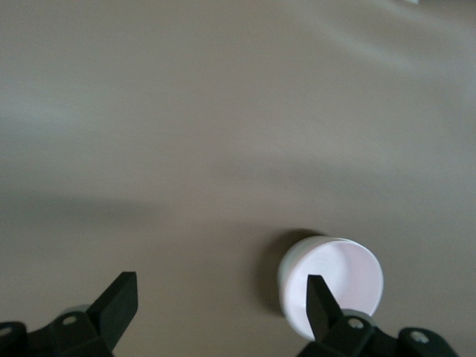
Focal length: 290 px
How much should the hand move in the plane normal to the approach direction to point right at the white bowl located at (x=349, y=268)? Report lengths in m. 0.141 m to the right, then 0.057 m down
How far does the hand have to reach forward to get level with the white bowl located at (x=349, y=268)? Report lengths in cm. 17.6 cm
